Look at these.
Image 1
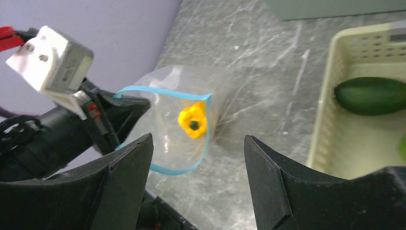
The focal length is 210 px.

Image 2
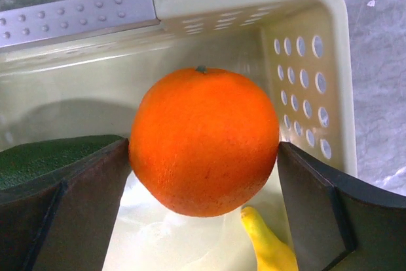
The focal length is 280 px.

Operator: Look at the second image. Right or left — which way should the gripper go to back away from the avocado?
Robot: Right.
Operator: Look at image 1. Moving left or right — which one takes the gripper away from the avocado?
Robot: Left.
